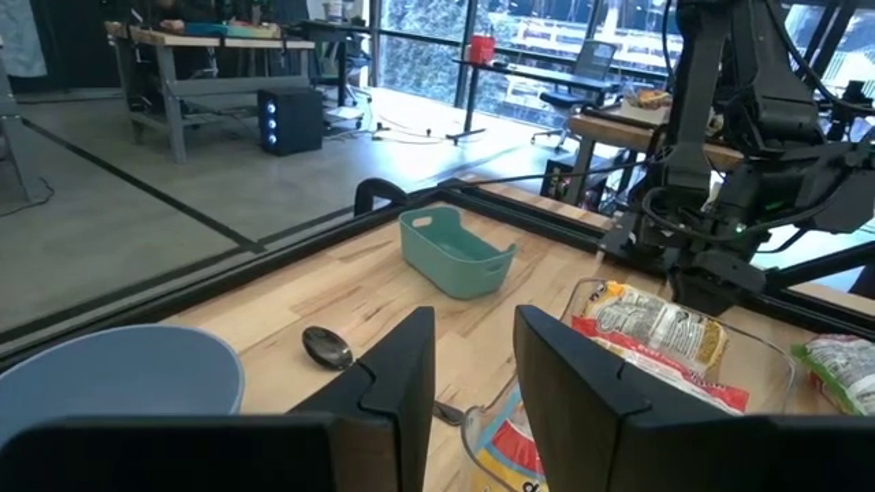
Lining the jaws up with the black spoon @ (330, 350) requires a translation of 113 millimetres to the left and 172 millimetres down.
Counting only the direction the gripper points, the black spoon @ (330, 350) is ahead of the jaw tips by 257 millimetres.
